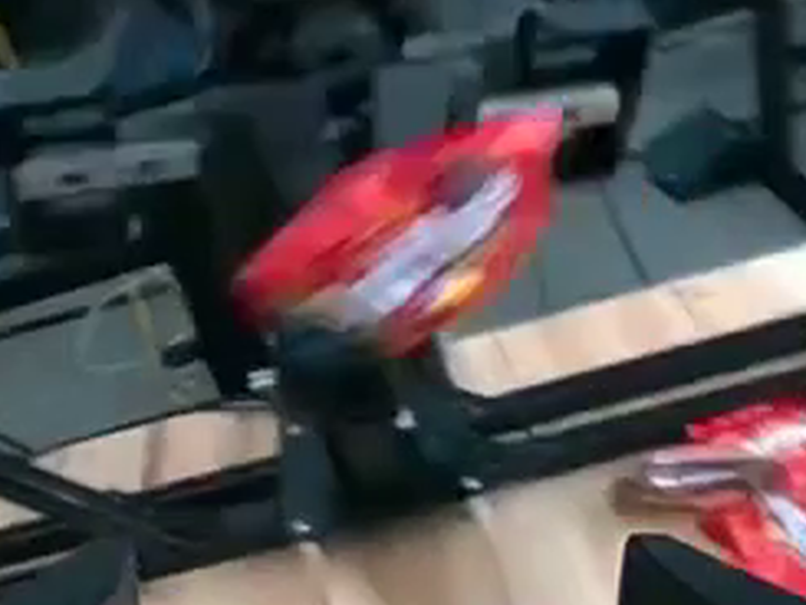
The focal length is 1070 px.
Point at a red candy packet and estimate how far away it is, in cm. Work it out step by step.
Location: (409, 238)
Edges: (366, 159), (466, 309)
Size in pixels = √((466 − 366)² + (309 − 159)²) = 180 px
Actual size ≈ 3.9 cm
Depth = focal length × actual size ÷ size in pixels = 1070 × 3.9 ÷ 180 = 23.2 cm
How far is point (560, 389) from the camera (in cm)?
70.4
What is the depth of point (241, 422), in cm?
81.0
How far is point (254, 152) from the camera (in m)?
0.268
